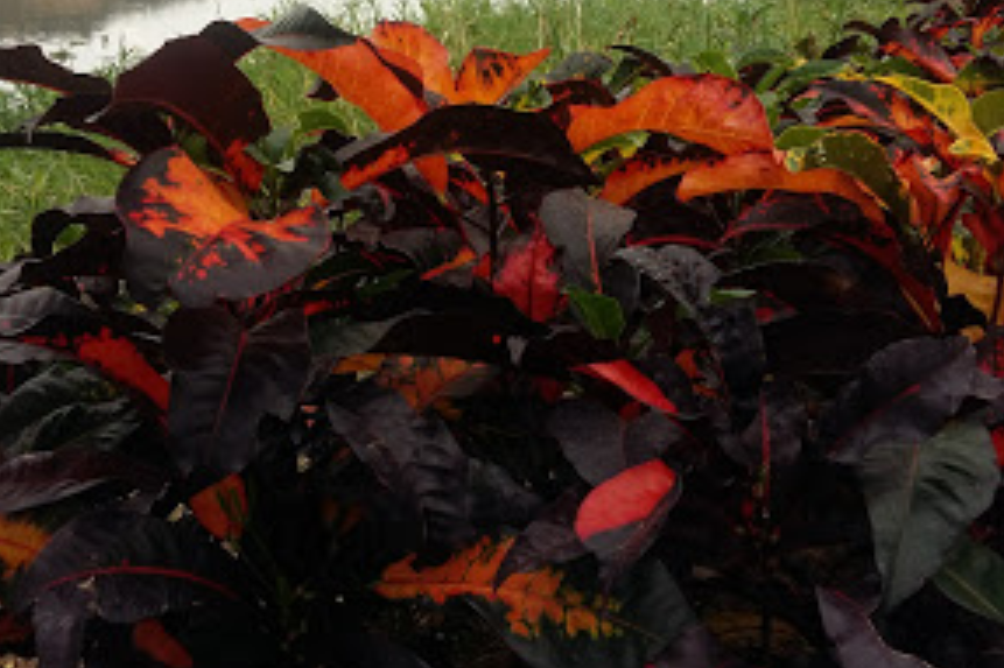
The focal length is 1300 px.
### Roughly how far is the surface at [330, 533] from the dark purple leaf at [474, 145] in the actual scene (mm)? Roughly is fine.
334

### depth of the dark purple leaf at [474, 145]
Give it in mm. Roughly is fine.
990

### From this vantage point, how far off is the yellow-spotted leaf at [554, 610] (mm)? Roughly is fine.
922

### Give the depth of the surface at [662, 334] relative to the camera. Give it in mm. Roughly is fine.
1107

### What's the 3D distance the surface at [106, 536] to the yellow-spotted leaf at [554, 610] (mm)? Roughly is fine.
319

